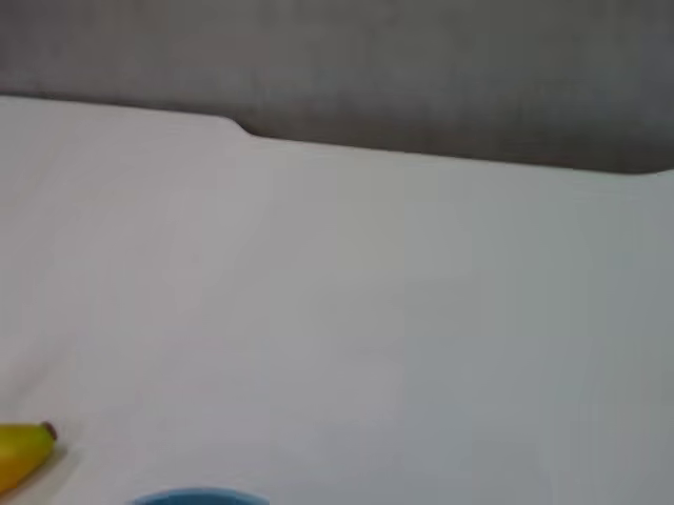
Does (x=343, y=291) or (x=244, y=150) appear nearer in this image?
(x=343, y=291)

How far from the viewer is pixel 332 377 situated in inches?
15.10

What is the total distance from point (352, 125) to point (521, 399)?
31.4 centimetres

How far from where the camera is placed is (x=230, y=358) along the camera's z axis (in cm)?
41.1

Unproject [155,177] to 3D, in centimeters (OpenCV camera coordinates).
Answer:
(-17.2, -7.0, 58.3)

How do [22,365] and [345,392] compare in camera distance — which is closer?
[345,392]

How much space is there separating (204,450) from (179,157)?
1.046 feet

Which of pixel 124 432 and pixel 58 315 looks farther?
pixel 58 315

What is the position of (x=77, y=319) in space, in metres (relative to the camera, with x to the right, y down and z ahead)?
(-0.193, 0.047, 0.466)

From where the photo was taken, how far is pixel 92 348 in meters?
0.442

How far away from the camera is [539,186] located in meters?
0.468

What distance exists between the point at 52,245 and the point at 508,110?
1.271ft

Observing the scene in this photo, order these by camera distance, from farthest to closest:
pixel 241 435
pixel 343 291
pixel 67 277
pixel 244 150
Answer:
1. pixel 244 150
2. pixel 67 277
3. pixel 343 291
4. pixel 241 435

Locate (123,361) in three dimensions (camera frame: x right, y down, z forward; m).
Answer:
(-0.147, 0.072, 0.428)

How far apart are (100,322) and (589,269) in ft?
1.098

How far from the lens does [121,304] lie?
468 millimetres

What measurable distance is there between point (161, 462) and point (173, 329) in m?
0.100

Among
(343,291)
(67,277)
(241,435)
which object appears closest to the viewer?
(241,435)

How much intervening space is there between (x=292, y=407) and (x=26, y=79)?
0.572 m

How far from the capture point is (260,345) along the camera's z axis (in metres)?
0.413

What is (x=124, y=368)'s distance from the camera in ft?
1.387

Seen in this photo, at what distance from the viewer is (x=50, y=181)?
2.014 ft

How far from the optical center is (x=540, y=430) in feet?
1.095
